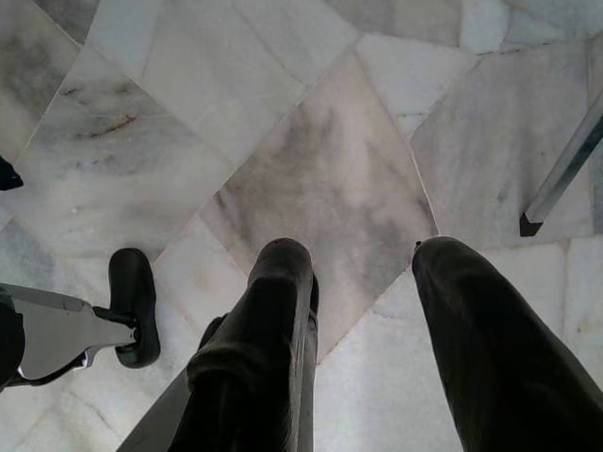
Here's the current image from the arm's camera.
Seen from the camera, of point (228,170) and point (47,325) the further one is point (228,170).
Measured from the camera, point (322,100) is 62.5 cm away.
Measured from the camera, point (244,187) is 62.9 cm away.
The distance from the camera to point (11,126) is 64.9 cm.
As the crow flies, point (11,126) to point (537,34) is 88.7 cm.
